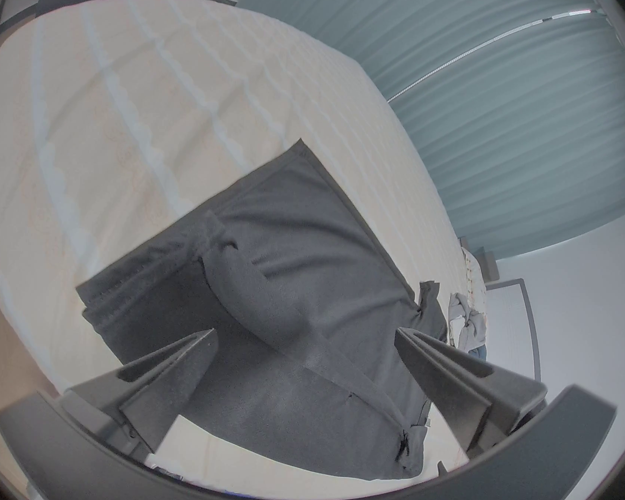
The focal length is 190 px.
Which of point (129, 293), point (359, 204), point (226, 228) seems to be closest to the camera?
point (129, 293)

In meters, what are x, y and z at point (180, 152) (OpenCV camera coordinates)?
(-0.111, -0.081, 0.130)

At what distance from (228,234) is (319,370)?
14.8 centimetres

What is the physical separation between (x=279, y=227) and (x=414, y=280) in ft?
1.125

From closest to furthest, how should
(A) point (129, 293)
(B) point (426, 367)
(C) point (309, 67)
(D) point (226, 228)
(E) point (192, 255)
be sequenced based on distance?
(B) point (426, 367) < (A) point (129, 293) < (E) point (192, 255) < (D) point (226, 228) < (C) point (309, 67)

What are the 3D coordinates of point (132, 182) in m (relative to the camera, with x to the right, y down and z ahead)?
(-0.130, -0.048, 0.101)

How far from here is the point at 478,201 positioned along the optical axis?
123.1cm

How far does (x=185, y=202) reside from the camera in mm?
129

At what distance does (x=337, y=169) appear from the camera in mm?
287

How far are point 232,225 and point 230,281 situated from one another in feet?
0.152

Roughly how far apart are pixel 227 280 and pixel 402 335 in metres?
0.119

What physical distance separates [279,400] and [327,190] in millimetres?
235

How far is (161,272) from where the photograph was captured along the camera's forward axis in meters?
0.104

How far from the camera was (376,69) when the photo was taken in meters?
0.963

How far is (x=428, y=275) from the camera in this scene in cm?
48.5

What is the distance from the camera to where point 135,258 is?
0.094 metres

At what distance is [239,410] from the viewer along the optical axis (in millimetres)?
114

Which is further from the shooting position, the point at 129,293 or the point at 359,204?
the point at 359,204

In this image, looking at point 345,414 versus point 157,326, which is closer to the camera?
point 157,326

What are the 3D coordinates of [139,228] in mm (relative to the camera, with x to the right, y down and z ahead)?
(-117, -13, 102)

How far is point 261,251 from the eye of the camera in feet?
0.534

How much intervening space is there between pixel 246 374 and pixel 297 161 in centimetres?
22.7

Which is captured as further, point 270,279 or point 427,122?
point 427,122
